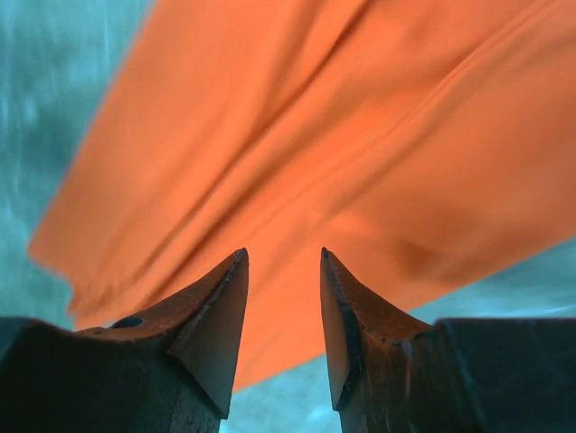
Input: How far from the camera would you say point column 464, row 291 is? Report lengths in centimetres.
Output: Somewhere near 17.7 centimetres.
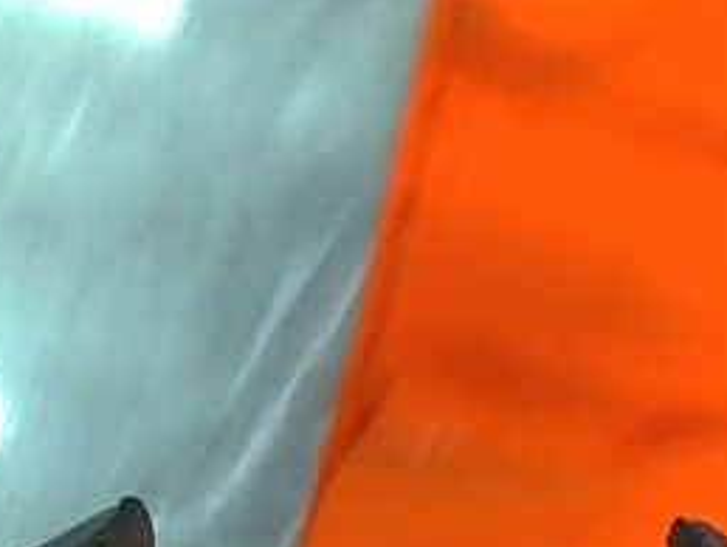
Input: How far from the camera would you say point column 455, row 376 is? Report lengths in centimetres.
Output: Somewhere near 26.6 centimetres.
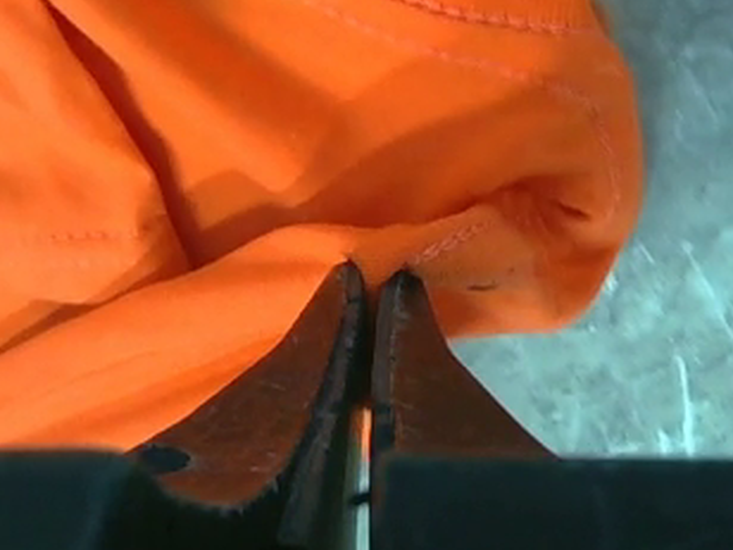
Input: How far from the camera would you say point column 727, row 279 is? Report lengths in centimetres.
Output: Somewhere near 17.2 centimetres.
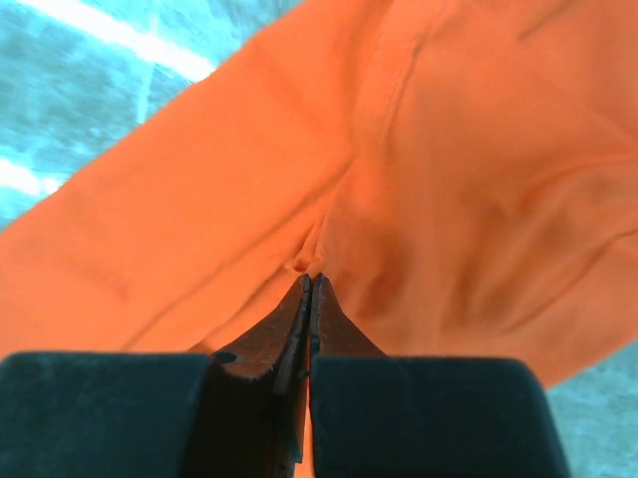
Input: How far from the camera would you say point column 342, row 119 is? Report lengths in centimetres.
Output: Somewhere near 17.4 centimetres.
